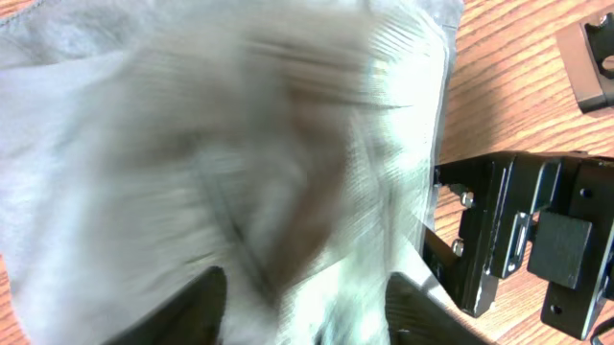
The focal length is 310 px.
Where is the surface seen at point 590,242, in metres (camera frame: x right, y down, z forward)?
(0.100, 0.025, 0.109)

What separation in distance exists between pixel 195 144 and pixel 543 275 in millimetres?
191

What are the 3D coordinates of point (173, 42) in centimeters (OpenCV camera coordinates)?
(-8.2, -7.9, 18.7)

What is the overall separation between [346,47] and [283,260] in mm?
152

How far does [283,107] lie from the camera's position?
206mm

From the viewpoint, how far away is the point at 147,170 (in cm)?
19.6

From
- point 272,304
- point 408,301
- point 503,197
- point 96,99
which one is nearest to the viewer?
point 408,301

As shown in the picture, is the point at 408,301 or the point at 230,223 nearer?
the point at 408,301

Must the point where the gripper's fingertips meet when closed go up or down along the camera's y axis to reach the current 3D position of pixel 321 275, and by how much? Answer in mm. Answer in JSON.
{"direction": "down", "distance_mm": 41}

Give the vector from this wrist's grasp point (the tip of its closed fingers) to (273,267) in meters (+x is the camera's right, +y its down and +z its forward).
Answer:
(-0.024, 0.034, 0.126)

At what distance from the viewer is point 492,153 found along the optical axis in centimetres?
12.2

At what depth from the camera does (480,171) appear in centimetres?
12.5

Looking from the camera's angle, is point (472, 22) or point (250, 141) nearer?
point (250, 141)

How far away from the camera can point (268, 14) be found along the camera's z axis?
0.196m

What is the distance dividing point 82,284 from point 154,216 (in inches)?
2.61

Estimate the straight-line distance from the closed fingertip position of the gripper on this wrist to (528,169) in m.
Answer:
0.088

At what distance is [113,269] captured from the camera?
20.3 cm

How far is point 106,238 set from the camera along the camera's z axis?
0.200 meters

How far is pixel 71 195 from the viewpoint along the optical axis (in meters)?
0.192

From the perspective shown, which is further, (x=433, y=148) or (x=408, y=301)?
(x=433, y=148)

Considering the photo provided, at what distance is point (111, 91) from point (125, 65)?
18mm

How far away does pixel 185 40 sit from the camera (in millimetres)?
188

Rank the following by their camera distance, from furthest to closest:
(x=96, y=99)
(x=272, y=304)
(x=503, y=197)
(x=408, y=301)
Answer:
(x=272, y=304) > (x=96, y=99) > (x=503, y=197) > (x=408, y=301)

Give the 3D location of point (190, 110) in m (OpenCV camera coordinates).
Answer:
(-0.074, -0.039, 0.195)

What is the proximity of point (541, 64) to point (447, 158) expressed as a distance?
0.350 feet

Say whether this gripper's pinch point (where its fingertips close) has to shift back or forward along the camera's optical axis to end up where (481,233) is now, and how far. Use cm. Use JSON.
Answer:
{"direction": "forward", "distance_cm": 2.7}
